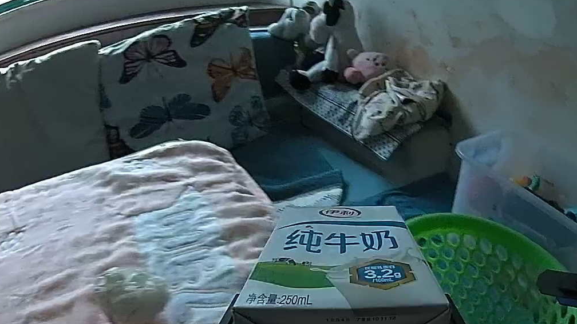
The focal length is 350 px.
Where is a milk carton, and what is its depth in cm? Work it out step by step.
Location: (341, 298)
Edge pixels: (231, 305), (449, 305)
Size in the image = 449 − 231 = 218 px
Actual size ≈ 6.2 cm
Depth = focal length × actual size ÷ size in the image = 350 × 6.2 ÷ 218 = 10.0 cm
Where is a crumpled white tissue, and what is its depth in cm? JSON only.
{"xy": [130, 299], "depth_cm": 22.3}
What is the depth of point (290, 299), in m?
0.099
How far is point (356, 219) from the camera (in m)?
0.167
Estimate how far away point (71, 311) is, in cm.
24.6
